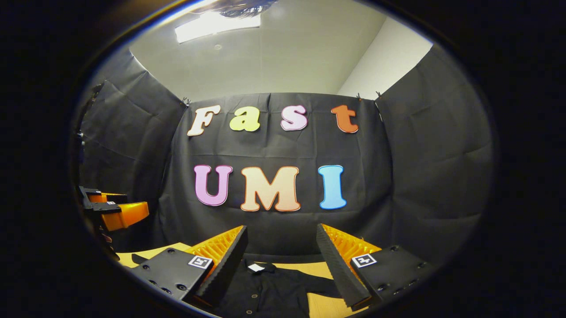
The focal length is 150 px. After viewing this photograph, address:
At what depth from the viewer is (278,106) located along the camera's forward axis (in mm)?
1058

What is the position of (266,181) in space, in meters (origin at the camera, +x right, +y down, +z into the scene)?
(-0.074, 0.058, 0.871)

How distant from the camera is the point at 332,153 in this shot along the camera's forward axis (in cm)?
90.1

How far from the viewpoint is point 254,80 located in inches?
91.77

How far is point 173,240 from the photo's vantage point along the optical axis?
784mm

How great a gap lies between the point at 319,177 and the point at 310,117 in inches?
20.78

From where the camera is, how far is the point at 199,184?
887mm

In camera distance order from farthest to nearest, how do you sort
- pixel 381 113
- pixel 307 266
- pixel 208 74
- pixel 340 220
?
1. pixel 208 74
2. pixel 381 113
3. pixel 340 220
4. pixel 307 266

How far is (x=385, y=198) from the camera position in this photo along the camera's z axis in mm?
811

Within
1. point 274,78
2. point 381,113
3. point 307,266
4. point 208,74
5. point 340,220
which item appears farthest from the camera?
point 274,78

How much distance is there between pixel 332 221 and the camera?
78.8 centimetres

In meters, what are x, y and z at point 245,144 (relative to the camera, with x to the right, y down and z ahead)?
(-0.230, -0.225, 0.961)

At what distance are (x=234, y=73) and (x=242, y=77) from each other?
0.690 ft

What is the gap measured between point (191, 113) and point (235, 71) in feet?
5.874

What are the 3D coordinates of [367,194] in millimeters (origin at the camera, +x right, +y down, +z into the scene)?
(571, 154, 811)

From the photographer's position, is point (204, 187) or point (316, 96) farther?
point (316, 96)

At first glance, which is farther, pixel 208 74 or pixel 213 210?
pixel 208 74

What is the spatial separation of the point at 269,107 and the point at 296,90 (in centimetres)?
233.5

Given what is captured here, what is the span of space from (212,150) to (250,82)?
93.99 inches

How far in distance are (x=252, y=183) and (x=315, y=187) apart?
0.381 m

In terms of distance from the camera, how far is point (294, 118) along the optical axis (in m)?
1.009

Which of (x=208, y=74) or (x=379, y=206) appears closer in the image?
(x=379, y=206)

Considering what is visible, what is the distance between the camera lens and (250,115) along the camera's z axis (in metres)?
1.029
